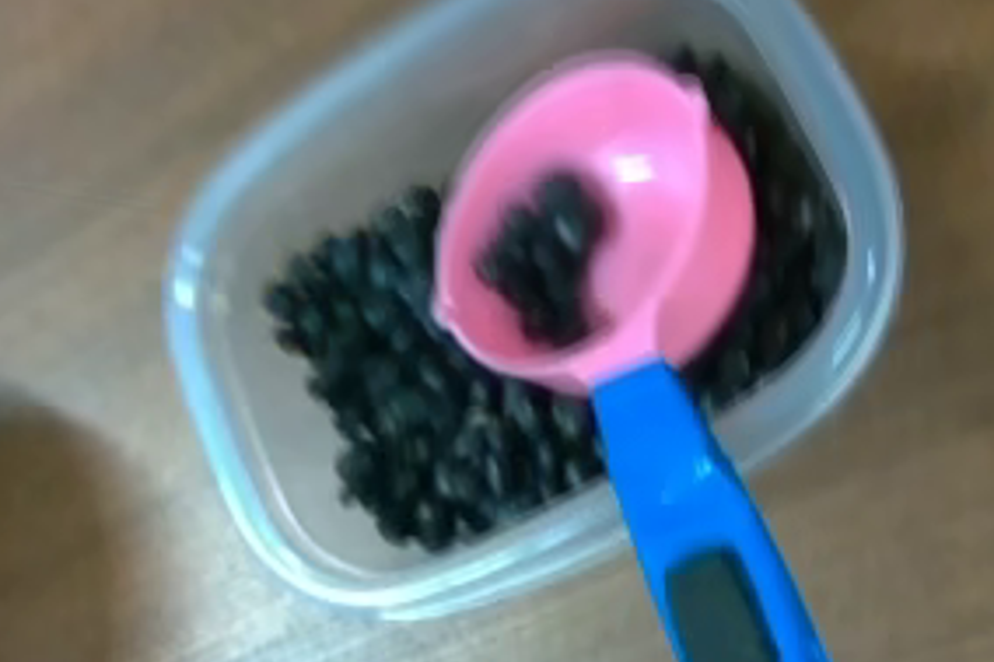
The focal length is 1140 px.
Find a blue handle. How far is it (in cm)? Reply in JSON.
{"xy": [729, 604], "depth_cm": 19.4}
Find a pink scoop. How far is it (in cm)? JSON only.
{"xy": [603, 120], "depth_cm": 26.7}
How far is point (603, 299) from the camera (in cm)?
27.9
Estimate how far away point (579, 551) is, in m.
0.23
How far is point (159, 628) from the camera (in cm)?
35.3
